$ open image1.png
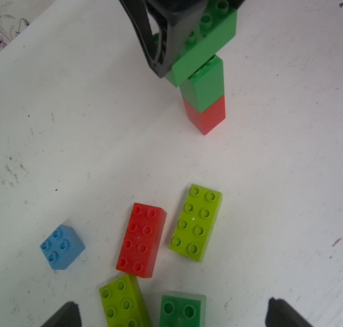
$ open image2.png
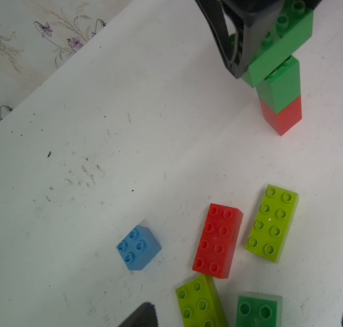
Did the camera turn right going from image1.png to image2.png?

no

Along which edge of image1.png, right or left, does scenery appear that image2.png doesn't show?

right

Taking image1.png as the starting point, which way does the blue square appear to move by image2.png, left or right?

right

